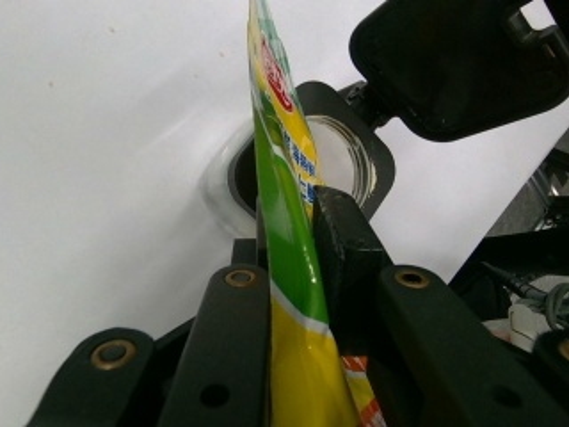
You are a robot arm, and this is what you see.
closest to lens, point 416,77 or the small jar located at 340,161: point 416,77
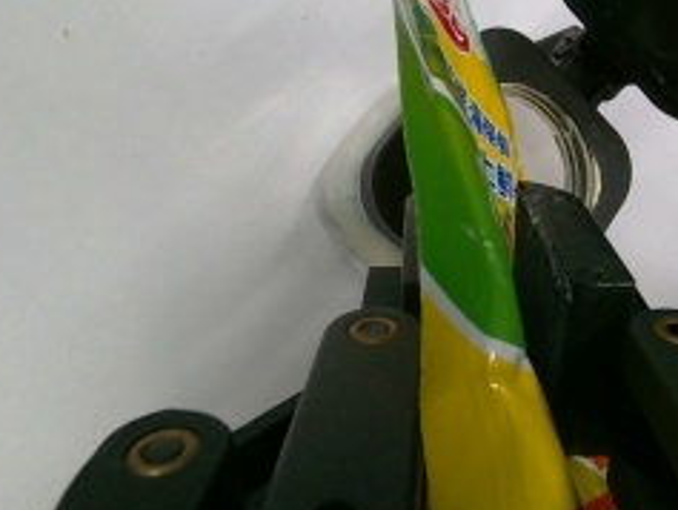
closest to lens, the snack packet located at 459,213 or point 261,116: the snack packet located at 459,213
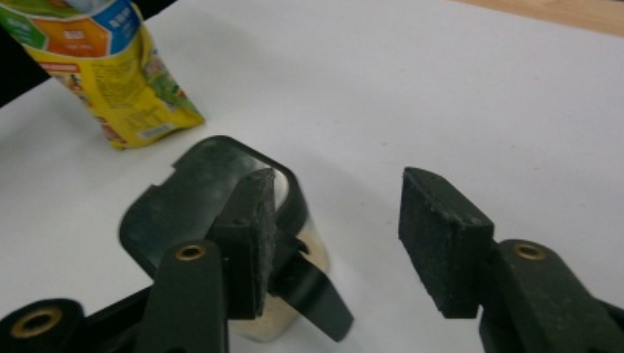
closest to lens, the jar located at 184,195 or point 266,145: the jar located at 184,195
